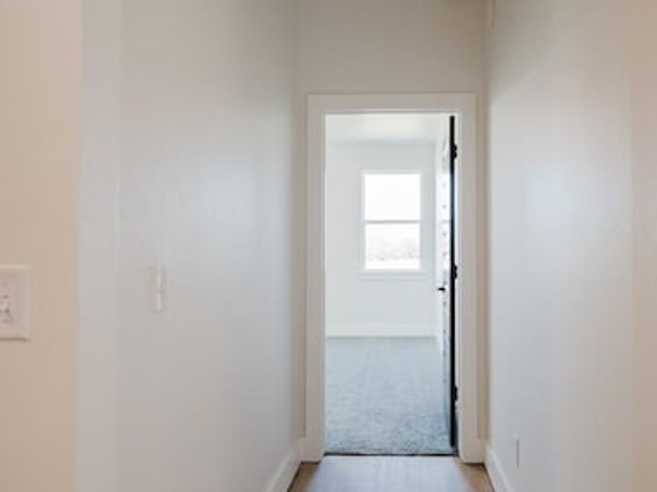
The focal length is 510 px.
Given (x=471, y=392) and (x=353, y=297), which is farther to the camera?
(x=353, y=297)

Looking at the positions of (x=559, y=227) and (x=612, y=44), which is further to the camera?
(x=559, y=227)

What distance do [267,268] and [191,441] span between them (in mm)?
977

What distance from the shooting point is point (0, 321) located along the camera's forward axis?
863 mm

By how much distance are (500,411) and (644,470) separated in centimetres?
171

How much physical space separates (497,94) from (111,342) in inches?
90.1

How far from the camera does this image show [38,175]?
2.81 ft

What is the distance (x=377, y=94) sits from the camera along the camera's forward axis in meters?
3.02

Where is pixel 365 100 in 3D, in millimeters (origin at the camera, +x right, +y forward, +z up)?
(234, 3026, 867)

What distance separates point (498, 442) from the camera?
2.58 meters

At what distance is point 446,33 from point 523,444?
7.61 ft

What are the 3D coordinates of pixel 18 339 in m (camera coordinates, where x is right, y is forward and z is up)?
(-0.48, 0.86, -0.15)

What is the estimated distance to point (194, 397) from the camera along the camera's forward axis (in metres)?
1.55

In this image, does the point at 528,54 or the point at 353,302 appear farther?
the point at 353,302

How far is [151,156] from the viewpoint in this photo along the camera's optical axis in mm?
1301

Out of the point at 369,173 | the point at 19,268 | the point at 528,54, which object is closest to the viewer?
the point at 19,268

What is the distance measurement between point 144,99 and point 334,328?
240 inches

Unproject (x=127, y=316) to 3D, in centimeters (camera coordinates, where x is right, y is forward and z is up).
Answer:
(-44, 118, -16)

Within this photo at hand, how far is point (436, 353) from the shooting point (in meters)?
5.90

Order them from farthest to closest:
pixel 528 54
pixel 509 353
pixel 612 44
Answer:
pixel 509 353
pixel 528 54
pixel 612 44

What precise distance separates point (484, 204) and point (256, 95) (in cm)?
147

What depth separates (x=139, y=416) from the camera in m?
1.23

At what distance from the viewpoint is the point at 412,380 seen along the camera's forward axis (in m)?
4.75
